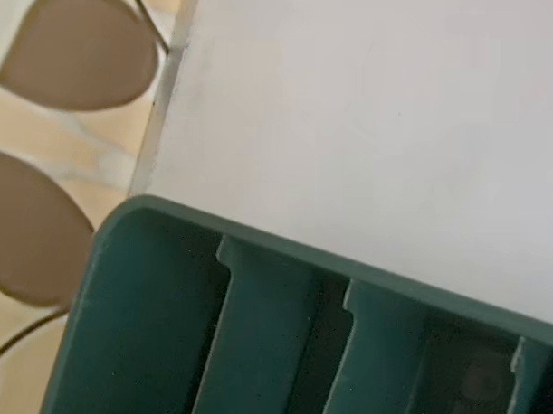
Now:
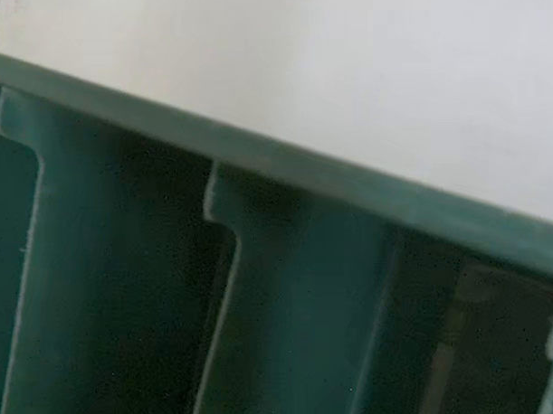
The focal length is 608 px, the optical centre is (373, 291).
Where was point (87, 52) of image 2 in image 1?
[218, 203]
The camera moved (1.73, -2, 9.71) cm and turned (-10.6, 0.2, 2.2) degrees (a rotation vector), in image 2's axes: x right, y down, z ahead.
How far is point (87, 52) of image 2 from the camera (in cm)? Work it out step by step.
Same point in image 1: (218, 203)
Lens distortion: small, but non-square pixels can throw off triangulation
Depth by eye ≈ 22.7 cm
